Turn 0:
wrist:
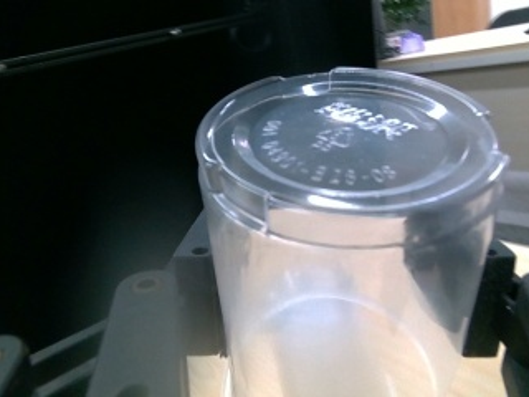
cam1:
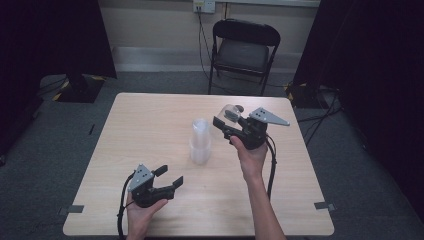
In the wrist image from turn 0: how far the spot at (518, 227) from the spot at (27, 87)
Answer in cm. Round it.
186 cm
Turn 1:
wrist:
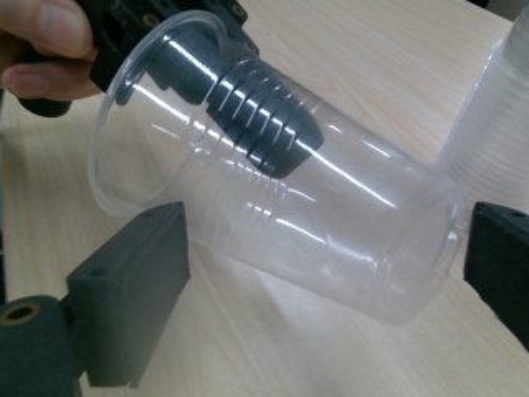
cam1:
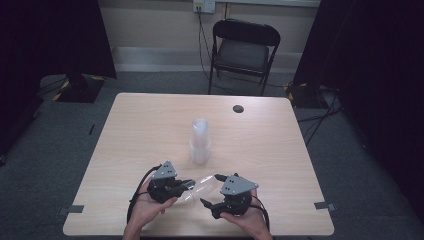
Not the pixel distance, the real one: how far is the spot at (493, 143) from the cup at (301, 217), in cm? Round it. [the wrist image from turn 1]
13 cm
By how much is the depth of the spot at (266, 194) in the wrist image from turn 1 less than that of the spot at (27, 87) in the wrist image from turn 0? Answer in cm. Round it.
92 cm
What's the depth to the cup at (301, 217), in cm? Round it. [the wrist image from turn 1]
11 cm
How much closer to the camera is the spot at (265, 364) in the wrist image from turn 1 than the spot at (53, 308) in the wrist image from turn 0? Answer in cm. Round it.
97 cm
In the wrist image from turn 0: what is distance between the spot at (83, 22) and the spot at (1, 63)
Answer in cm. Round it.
24 cm
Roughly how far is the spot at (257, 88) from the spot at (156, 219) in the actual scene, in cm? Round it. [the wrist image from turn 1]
5 cm
